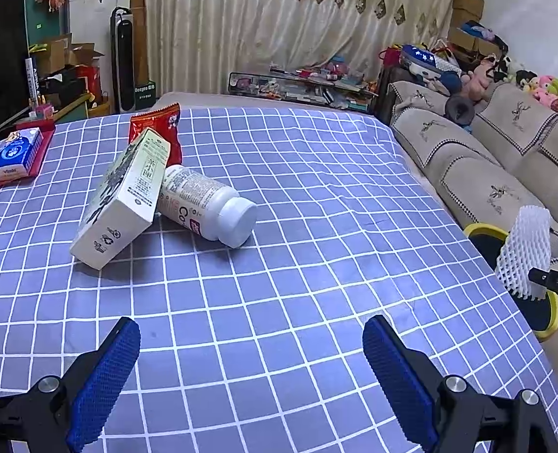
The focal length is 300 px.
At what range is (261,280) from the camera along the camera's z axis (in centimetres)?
23.0

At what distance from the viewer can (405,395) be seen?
72mm

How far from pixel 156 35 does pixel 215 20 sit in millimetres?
550

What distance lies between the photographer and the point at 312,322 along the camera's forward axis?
0.684 ft

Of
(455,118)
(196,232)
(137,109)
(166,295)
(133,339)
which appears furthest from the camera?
(137,109)

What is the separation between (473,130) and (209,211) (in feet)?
7.58

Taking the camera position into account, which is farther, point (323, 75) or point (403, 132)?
point (323, 75)

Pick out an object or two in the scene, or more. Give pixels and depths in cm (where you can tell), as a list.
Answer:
- white carton (122, 203): 17.5 cm
- blue tissue box (17, 156): 26.6 cm
- checked tablecloth (300, 222): 28.9 cm
- red snack bag (157, 124)
- white bottle (206, 205): 22.7 cm
- bin (479, 228): 43.7 cm

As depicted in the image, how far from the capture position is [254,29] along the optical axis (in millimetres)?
2325

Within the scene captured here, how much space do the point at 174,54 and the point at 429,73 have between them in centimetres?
218.9

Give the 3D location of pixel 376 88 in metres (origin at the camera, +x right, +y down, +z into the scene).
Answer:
(0.928, -1.272, 2.508)

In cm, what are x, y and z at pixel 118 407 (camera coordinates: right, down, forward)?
(-9.2, 10.7, 13.6)

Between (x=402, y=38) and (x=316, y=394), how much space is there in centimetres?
311.4

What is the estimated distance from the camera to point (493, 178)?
1169mm

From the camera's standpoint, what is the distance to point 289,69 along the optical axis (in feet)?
8.30

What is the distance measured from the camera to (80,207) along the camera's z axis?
26.0cm

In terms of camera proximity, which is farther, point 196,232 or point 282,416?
point 196,232

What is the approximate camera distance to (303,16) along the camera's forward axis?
226.1 cm
